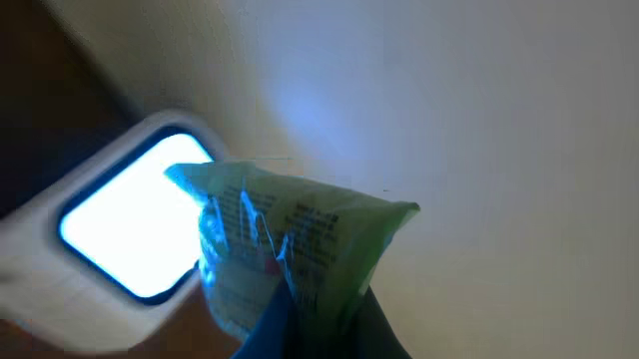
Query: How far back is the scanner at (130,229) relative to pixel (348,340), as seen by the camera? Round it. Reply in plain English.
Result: 10 centimeters.
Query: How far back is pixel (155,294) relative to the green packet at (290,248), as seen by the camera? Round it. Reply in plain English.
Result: 9 centimeters.
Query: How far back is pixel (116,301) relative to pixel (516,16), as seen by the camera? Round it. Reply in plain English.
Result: 2 centimeters.
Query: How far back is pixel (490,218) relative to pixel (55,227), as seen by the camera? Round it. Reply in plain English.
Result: 7 centimeters.
